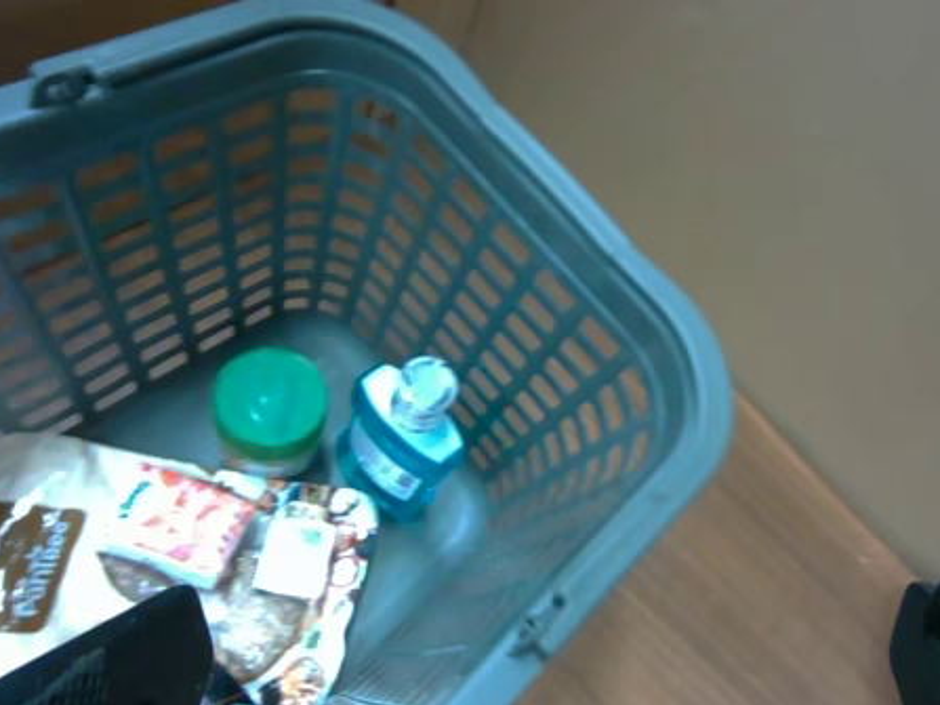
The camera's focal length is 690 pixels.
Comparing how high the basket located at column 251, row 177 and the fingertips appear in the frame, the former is higher.
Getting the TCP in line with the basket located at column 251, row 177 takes 16.9 cm to the left and 0.7 cm up.
